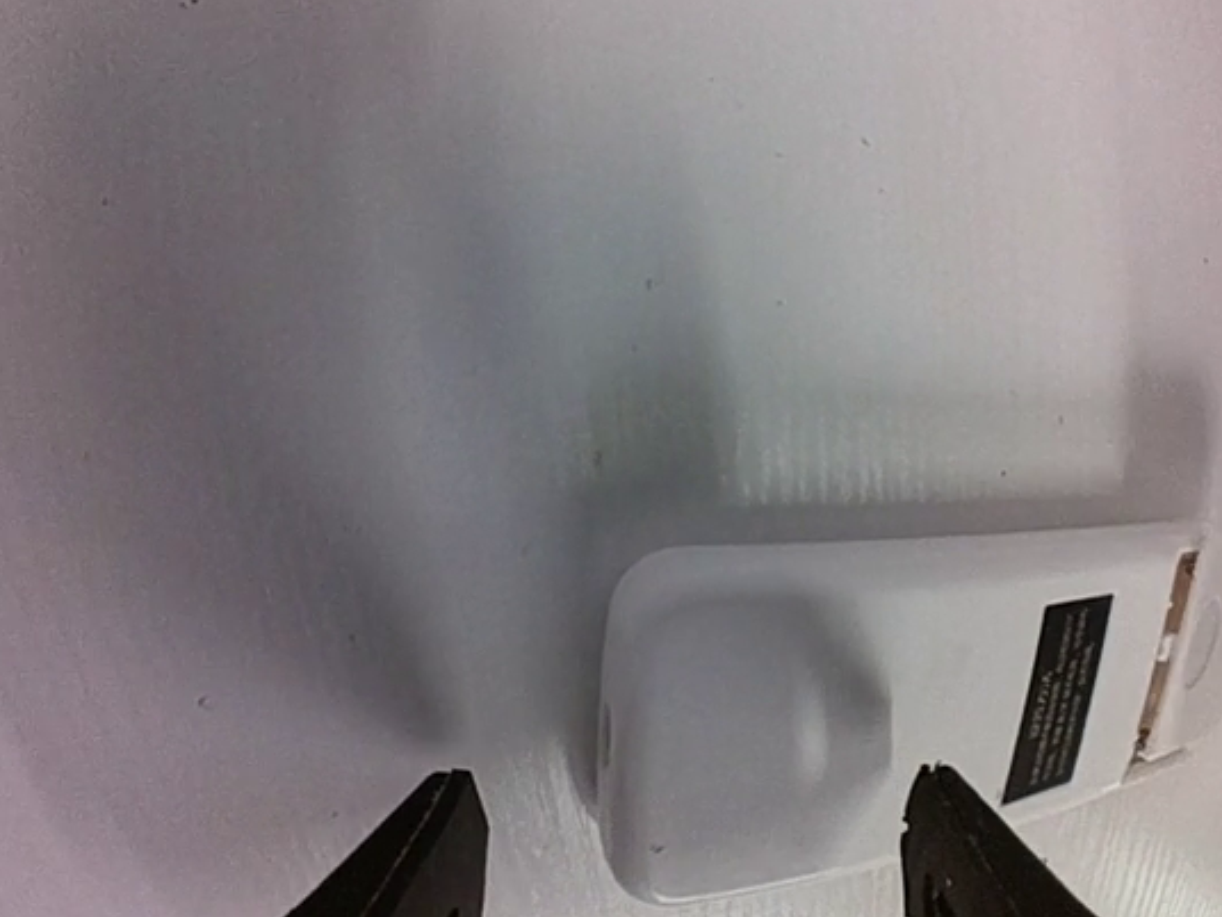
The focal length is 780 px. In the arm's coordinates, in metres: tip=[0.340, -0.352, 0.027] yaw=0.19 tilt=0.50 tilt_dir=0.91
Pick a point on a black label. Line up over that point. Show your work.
Black label: pixel (1070, 644)
Going straight down, the gripper lands at: (688, 815)
Offset right in the picture ≈ 0.066 m
Offset up in the picture ≈ 0.013 m
Picture right, in the arm's axes = (cos(yaw), sin(yaw)) = (cos(0.19), sin(0.19)) = (0.982, 0.189)
Picture up, in the arm's axes = (-sin(yaw), cos(yaw)) = (-0.189, 0.982)
Move = offset right * picture right + offset up * picture up = 0.066 * (0.982, 0.189) + 0.013 * (-0.189, 0.982) = (0.062, 0.025) m
New position = tip + move = (0.340, -0.352) + (0.062, 0.025) = (0.402, -0.327) m
Distance to move = sqrt(0.062^2 + 0.025^2) = 0.067 m
Lined up before the move (within 0.02 m)? 0.067 >= 0.02, so no
